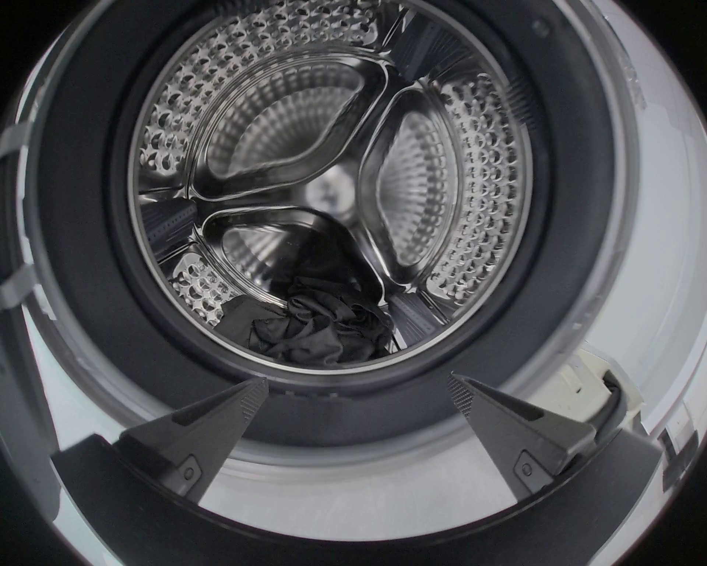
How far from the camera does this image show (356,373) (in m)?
0.17

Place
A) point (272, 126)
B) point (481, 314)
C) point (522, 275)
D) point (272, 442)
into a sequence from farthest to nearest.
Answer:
point (272, 126), point (481, 314), point (522, 275), point (272, 442)

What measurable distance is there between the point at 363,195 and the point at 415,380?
0.883 feet

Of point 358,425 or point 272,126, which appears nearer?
point 358,425

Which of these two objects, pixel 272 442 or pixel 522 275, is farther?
pixel 522 275

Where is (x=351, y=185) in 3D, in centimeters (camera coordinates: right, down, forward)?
(-0.2, -15.3, 28.2)

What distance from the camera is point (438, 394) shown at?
136 mm

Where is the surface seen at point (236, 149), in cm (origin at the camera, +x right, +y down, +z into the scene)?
(-19.1, -22.0, 24.5)

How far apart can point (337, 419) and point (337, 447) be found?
22 mm

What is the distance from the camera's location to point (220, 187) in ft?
0.86

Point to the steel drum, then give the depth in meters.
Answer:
[331, 147], 0.254 meters

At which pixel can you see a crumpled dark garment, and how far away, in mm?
[316, 331], 190 mm

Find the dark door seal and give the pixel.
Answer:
(74, 242)

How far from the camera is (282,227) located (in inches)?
12.40

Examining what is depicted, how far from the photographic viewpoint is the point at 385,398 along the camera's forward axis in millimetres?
149

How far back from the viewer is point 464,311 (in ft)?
0.57

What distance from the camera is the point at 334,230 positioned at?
12.60 inches

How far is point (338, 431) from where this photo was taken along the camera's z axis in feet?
0.40

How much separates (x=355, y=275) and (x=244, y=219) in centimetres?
23.0

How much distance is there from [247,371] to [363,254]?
27.0cm
